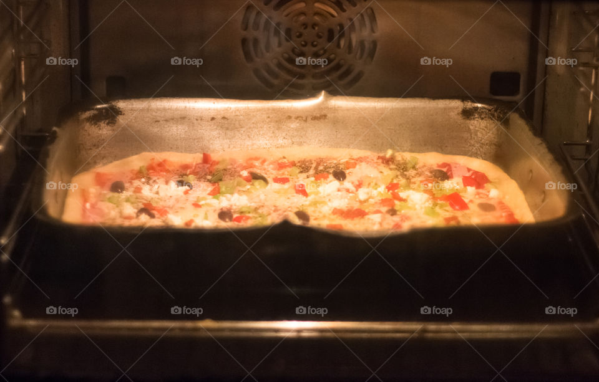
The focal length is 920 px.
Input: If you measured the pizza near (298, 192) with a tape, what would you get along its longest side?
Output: Roughly 34.5cm
